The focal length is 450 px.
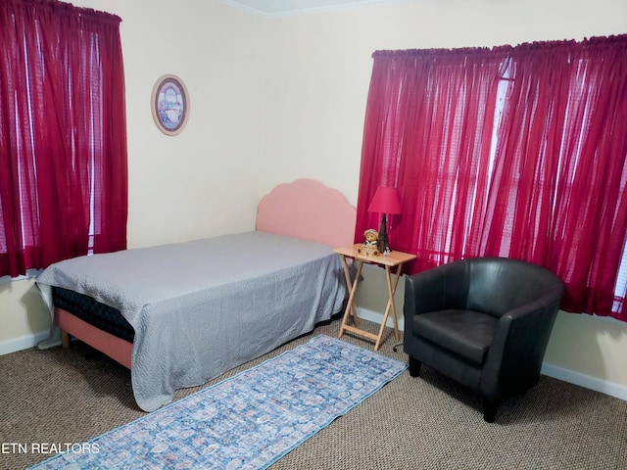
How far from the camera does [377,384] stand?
276 cm

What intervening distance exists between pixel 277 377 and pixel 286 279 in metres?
0.67

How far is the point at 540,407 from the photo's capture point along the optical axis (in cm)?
263

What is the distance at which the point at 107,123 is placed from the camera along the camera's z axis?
304 centimetres

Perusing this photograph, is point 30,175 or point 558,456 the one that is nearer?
point 558,456

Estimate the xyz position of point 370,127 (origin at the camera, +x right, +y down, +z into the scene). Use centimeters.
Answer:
(45, -84, 349)

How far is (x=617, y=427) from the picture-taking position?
2.49 metres

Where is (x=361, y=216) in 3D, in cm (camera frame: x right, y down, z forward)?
(39, -15, 365)

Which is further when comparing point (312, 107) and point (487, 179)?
point (312, 107)

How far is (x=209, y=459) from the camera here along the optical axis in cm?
203

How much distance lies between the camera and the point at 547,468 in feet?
6.94

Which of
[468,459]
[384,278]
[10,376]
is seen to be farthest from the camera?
[384,278]

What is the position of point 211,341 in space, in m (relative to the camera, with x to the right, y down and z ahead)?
(-0.61, 0.63, 2.66)

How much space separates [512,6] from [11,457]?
373 cm

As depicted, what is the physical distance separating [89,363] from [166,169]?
1.54 metres

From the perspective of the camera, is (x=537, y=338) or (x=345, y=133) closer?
(x=537, y=338)

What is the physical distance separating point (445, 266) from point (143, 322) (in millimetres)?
1880

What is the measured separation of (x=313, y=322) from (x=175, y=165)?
1.67 metres

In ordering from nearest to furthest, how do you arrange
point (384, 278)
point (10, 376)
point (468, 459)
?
1. point (468, 459)
2. point (10, 376)
3. point (384, 278)

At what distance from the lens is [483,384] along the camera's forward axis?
2393 mm

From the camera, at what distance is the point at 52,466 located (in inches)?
75.8

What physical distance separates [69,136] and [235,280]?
4.69ft

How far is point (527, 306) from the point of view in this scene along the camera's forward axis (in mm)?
2377
